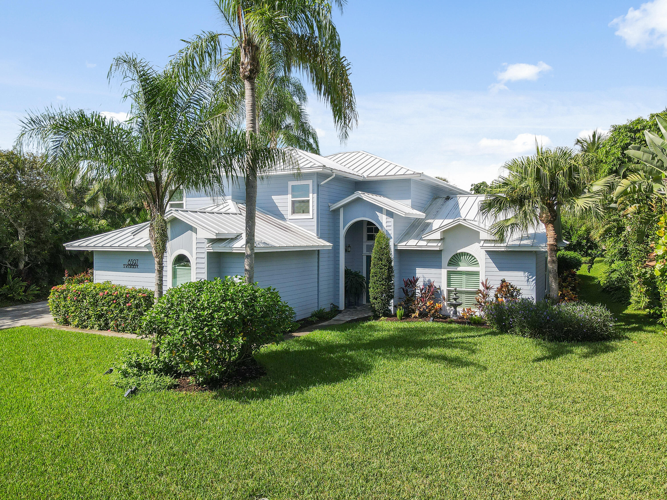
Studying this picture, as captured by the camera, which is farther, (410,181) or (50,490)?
(410,181)

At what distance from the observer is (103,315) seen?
45.1 ft

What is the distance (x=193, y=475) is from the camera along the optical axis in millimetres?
5160

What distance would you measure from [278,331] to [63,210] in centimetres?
1928

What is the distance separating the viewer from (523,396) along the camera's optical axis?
25.0 feet

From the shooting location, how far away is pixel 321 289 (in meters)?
16.4

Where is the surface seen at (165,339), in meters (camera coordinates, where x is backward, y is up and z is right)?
(-7.72, -1.62, -3.06)

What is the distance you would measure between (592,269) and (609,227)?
13688 mm

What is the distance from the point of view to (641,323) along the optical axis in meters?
13.9

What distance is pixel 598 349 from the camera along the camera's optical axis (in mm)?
10742

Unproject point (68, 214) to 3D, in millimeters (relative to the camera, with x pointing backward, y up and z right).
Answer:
(-23078, 1915, -14408)

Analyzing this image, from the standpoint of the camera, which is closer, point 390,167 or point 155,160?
point 155,160

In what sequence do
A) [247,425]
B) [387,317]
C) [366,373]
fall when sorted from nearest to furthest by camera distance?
1. [247,425]
2. [366,373]
3. [387,317]

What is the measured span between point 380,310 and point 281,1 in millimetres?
10107

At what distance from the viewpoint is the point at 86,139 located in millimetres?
8867

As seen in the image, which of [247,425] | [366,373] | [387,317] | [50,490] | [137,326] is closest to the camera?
[50,490]

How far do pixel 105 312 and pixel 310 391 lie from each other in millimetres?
8978

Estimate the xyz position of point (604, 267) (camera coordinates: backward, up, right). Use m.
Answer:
(-27.62, -1.11, 17.62)

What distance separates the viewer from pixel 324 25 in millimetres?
9883

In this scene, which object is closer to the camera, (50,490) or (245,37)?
(50,490)

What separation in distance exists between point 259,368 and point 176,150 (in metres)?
4.99

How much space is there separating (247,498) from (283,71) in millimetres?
9495

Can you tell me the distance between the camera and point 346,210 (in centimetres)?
1666
